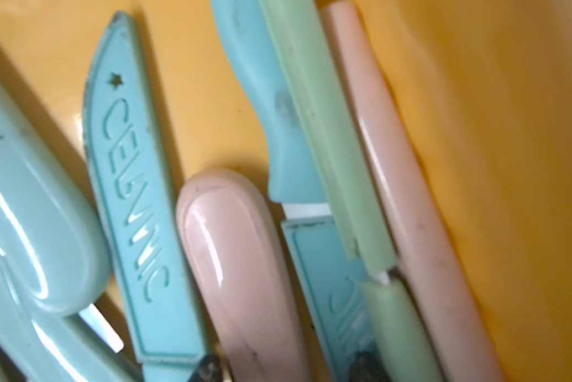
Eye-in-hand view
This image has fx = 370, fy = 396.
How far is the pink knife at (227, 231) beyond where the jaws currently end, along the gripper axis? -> The approach-axis offset between the TCP and the pink knife at (227, 231) is 0.9 cm.
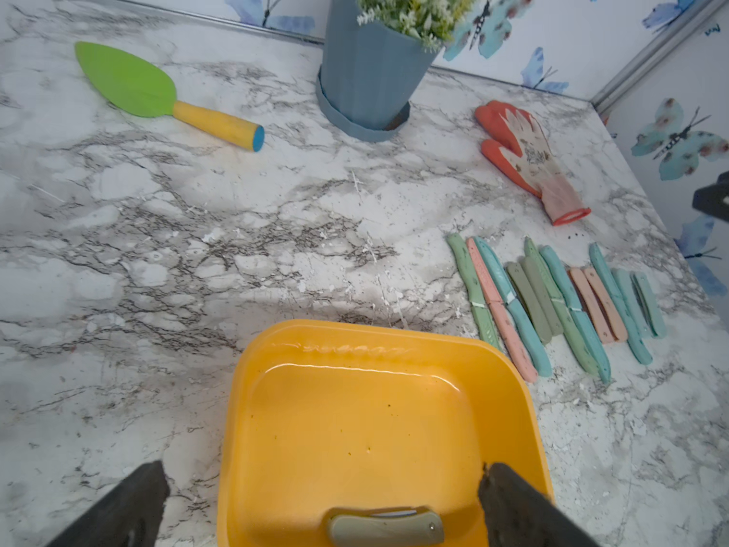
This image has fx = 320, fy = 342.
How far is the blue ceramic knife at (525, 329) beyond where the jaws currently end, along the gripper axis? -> The approach-axis offset between the TCP and the blue ceramic knife at (525, 329) is 24.2 cm.
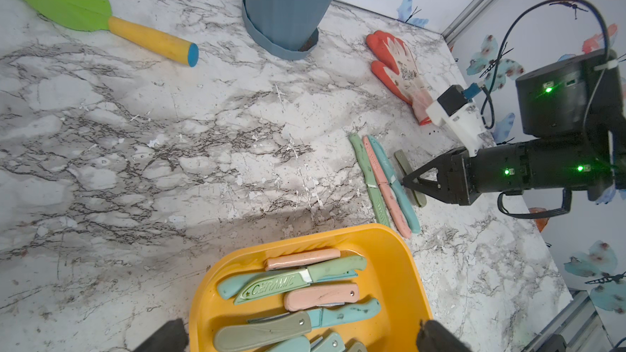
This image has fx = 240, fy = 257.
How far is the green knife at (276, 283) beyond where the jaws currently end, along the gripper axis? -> The approach-axis offset between the TCP and the green knife at (276, 283) is 12.8 cm.
